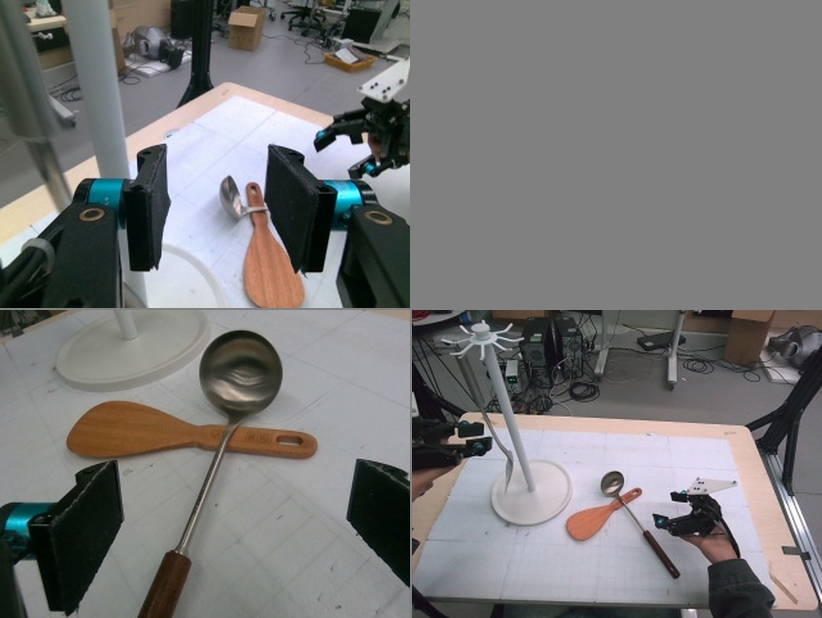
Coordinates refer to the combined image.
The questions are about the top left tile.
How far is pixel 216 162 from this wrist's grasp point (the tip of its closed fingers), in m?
0.452

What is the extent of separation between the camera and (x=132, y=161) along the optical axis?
0.560 m

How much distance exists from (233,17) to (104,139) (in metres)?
3.119

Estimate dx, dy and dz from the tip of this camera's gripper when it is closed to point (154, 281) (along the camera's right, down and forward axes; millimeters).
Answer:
(-69, 156, 239)

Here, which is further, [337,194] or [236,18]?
[236,18]

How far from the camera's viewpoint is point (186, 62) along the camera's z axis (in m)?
2.685

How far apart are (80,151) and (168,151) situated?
117.5cm

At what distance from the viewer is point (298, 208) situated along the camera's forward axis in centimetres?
8.3

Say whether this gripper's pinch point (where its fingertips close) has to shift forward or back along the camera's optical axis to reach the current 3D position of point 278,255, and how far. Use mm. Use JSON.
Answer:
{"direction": "forward", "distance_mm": 285}

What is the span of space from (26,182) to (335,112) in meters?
2.020

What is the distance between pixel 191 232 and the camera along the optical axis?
1.403ft

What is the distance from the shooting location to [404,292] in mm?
50

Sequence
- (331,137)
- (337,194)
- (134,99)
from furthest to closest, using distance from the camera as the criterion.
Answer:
(134,99), (331,137), (337,194)

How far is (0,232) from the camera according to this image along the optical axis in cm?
41.0

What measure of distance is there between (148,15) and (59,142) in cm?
205.0

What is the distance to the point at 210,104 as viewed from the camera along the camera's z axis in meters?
0.776

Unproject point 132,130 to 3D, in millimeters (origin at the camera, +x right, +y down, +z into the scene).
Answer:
(-461, -150, 1748)

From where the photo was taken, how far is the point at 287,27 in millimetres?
3877

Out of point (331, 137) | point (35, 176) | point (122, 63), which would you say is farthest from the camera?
point (122, 63)

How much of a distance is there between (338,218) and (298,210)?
0.011 m

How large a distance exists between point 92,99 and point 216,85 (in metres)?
2.258

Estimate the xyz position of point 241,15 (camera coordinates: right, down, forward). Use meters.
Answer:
(0.373, -1.422, 2.879)

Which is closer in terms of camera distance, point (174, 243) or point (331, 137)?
point (174, 243)

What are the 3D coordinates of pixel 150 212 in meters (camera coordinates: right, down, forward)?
(-0.015, 0.016, 0.076)

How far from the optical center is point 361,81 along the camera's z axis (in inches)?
99.76

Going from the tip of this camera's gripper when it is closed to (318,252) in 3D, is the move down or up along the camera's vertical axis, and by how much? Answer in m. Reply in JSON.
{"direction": "down", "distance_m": 0.020}
